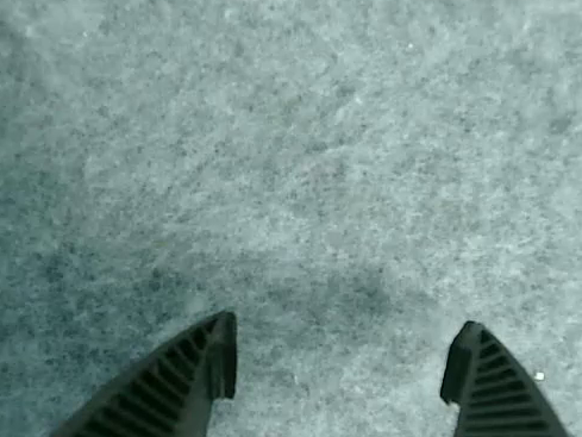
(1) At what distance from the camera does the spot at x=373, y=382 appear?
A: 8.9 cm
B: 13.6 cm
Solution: B
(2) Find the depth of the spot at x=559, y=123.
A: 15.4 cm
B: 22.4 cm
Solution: A
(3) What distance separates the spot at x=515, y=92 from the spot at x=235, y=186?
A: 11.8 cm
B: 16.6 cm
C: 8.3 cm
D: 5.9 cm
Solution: C
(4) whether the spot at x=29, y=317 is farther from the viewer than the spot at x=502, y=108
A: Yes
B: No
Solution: B
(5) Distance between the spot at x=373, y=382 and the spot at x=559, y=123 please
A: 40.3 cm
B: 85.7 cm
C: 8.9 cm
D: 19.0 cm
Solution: C
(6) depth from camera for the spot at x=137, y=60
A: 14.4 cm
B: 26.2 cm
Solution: A
